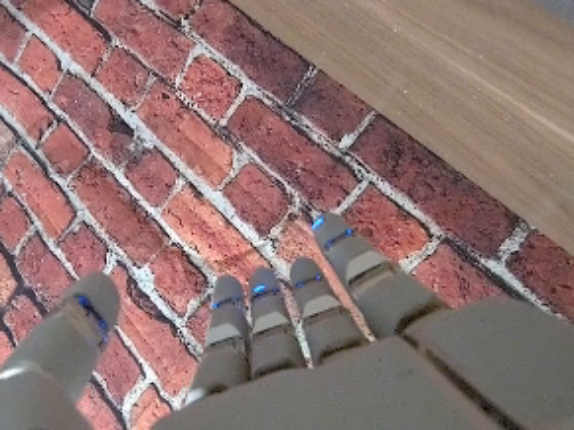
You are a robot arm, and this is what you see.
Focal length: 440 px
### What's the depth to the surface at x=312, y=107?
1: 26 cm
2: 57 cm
2

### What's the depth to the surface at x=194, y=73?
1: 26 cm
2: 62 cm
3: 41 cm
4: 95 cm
2

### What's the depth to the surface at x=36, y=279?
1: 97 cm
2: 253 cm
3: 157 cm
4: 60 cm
4

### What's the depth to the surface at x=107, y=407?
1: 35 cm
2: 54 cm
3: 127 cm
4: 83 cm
2

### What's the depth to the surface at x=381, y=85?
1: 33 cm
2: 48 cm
2

